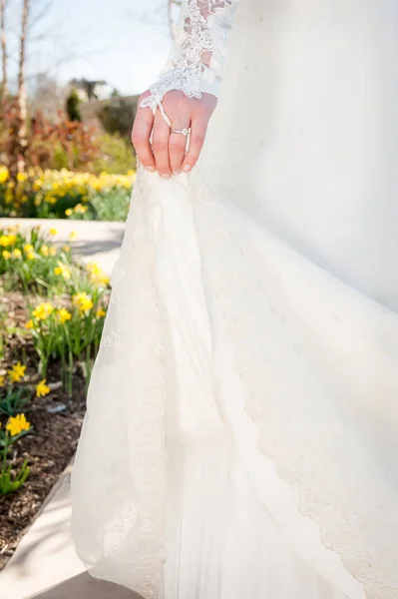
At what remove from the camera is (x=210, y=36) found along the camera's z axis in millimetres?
973

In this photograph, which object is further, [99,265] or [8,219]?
[8,219]

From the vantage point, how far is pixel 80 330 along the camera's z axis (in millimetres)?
2451

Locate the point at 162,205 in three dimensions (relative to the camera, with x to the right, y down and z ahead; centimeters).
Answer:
(-6, -16, 99)

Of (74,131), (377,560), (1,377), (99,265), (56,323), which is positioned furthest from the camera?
(74,131)

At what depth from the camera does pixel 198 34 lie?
0.97 meters

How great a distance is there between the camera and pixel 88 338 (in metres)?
2.44

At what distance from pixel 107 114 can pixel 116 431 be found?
18.0 meters

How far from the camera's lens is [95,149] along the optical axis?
9.83 meters

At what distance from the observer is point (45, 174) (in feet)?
27.0

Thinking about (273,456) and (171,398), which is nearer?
(273,456)

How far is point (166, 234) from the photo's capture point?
1002 millimetres

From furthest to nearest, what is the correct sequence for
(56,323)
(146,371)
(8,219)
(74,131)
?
(74,131) > (8,219) > (56,323) > (146,371)

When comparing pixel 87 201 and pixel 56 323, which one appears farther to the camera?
pixel 87 201

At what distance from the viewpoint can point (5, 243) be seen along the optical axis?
119 inches

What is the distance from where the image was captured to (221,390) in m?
0.99

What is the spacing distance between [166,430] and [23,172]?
22.3 ft

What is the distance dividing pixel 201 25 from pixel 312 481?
2.53ft

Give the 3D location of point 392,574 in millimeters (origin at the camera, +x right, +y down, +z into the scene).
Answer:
(289, 411, 850)

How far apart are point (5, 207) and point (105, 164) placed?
15.9 ft

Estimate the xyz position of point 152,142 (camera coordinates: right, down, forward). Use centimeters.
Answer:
(-7, -25, 90)

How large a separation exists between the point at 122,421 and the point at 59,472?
81 centimetres

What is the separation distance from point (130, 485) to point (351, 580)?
0.45m
